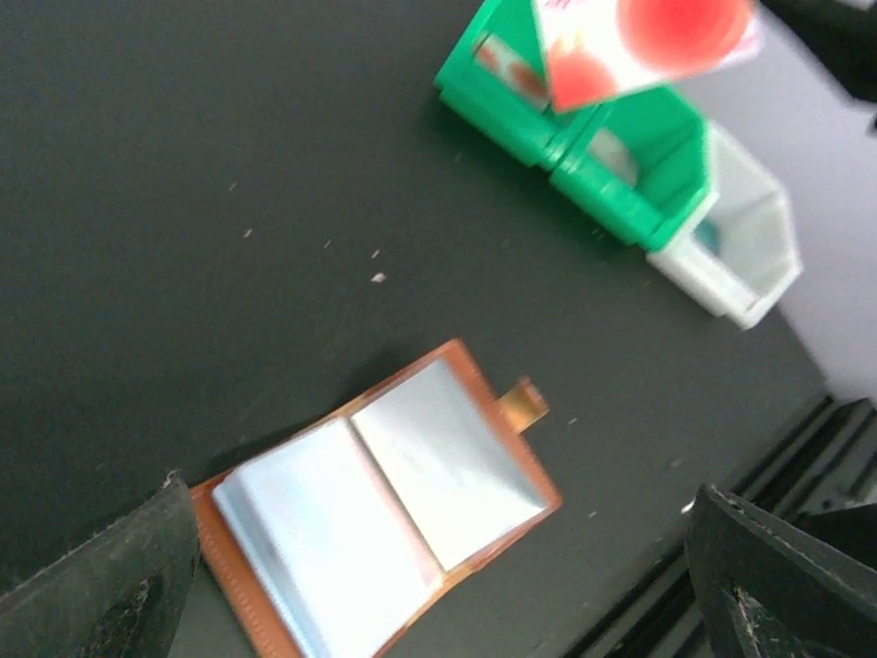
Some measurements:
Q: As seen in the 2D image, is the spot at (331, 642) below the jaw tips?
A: Yes.
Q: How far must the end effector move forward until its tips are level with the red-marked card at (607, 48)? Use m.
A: Approximately 0.191m.
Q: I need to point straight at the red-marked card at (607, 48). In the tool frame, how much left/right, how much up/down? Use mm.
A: Go 70mm to the right and 83mm up.
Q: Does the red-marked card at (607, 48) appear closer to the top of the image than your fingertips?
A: Yes.
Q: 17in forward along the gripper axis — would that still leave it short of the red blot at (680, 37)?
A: No.
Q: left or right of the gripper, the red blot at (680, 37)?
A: For the red blot at (680, 37), it's right.
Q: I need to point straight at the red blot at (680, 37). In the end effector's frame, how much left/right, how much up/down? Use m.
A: Move 0.098m to the right and 0.087m up.
